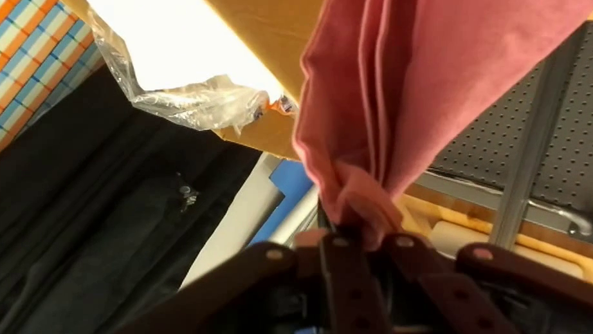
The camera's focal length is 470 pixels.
[INFO] viewer distance to the spot at x=552, y=259: 104.8cm
[INFO] depth to the spot at x=158, y=3: 45.7cm
[INFO] farther target (the spot at x=217, y=223, the spot at x=448, y=147): the spot at x=448, y=147
